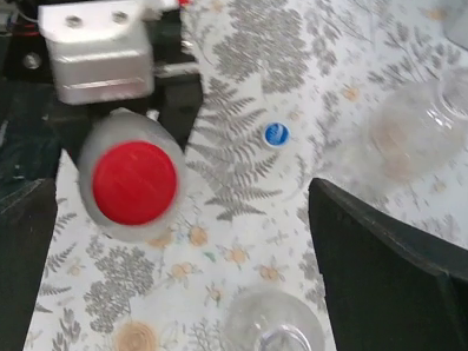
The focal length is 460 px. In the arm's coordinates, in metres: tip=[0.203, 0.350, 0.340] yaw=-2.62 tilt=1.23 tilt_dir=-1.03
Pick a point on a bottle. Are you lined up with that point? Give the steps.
Bottle: at (272, 335)
Going straight down, the gripper lands at: (184, 203)
Error right in the image ≈ 0.065 m
Error up in the image ≈ -0.063 m
Image right, in the arm's axes = (cos(yaw), sin(yaw)) = (cos(-2.62), sin(-2.62)) = (-0.867, -0.498)
Image up, in the arm's axes = (-sin(yaw), cos(yaw)) = (0.498, -0.867)
Move = error right × image right + error up × image up = 0.065 × (-0.867, -0.498) + (-0.063) × (0.498, -0.867) = (-0.088, 0.022) m
New position = tip + move = (0.203, 0.350) + (-0.088, 0.022) = (0.115, 0.372) m
Distance to move = √((-0.088)² + 0.022²) = 0.091 m
Lined up (within 0.02 m)? 0.091 ≥ 0.02, so no
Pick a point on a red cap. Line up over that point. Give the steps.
Red cap: at (136, 173)
Going straight down, the gripper lands at: (184, 203)
Error right in the image ≈ -0.017 m
Error up in the image ≈ 0.009 m
Image right, in the arm's axes = (cos(yaw), sin(yaw)) = (cos(-2.62), sin(-2.62)) = (-0.867, -0.498)
Image up, in the arm's axes = (-sin(yaw), cos(yaw)) = (0.498, -0.867)
Move = error right × image right + error up × image up = -0.017 × (-0.867, -0.498) + 0.009 × (0.498, -0.867) = (0.019, 0.001) m
New position = tip + move = (0.203, 0.350) + (0.019, 0.001) = (0.222, 0.351) m
Distance to move = √(0.019² + 0.001²) = 0.019 m
Already lined up (within 0.02 m)? 0.019 < 0.02, so yes
